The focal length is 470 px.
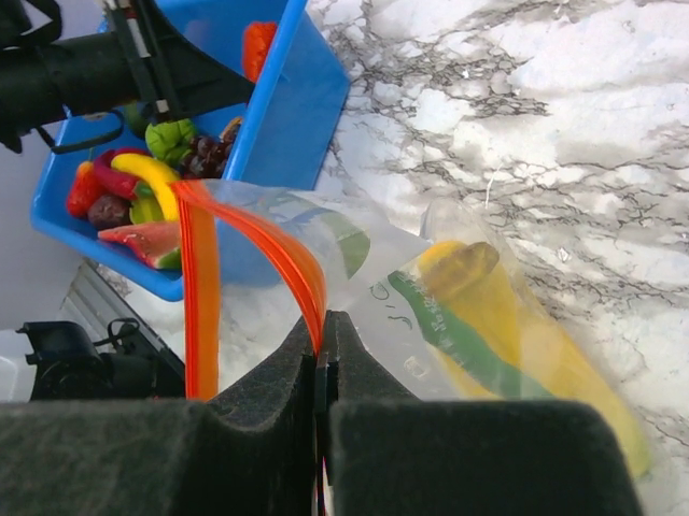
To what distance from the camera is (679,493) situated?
265mm

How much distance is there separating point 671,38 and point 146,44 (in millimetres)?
389

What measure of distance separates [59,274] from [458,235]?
2.138ft

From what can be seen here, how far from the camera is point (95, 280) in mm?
718

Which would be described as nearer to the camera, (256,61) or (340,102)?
(256,61)

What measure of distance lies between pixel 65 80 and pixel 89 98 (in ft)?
0.07

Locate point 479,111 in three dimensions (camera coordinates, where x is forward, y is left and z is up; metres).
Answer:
(0.404, -0.117, 0.127)

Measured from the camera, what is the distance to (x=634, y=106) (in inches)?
13.06

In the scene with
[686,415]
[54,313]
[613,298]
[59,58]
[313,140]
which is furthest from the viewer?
[54,313]

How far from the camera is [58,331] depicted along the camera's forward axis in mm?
482

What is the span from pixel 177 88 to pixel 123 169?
0.725 feet

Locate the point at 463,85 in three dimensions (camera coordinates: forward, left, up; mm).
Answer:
(420, -107, 156)

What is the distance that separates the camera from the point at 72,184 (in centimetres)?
62.2

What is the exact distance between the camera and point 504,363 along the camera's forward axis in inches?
11.48

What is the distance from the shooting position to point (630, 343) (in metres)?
0.30

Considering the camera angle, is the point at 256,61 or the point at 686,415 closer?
the point at 686,415

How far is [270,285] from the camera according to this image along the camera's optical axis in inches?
19.45

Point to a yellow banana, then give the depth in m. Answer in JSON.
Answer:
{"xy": [506, 317], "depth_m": 0.307}
